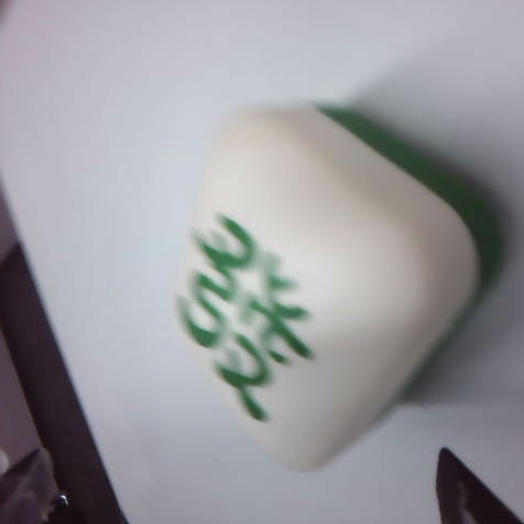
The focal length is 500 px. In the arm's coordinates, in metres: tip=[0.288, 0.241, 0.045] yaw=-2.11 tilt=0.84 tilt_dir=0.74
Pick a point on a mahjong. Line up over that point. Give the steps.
Mahjong: pixel (325, 284)
Spot straight below the gripper: (387, 370)
Offset right in the picture ≈ -0.012 m
Offset up in the picture ≈ 0.022 m
Picture right, in the arm's axes = (cos(yaw), sin(yaw)) = (cos(-2.11), sin(-2.11)) = (-0.513, -0.858)
Picture up, in the arm's axes = (-sin(yaw), cos(yaw)) = (0.858, -0.513)
Move = offset right × picture right + offset up × picture up = -0.012 × (-0.513, -0.858) + 0.022 × (0.858, -0.513) = (0.025, -0.001) m
New position = tip + move = (0.288, 0.241) + (0.025, -0.001) = (0.313, 0.240) m
Distance to move = √(0.025² + (-0.001)²) = 0.025 m
Already lined up (within 0.02 m)? 0.025 ≥ 0.02, so no
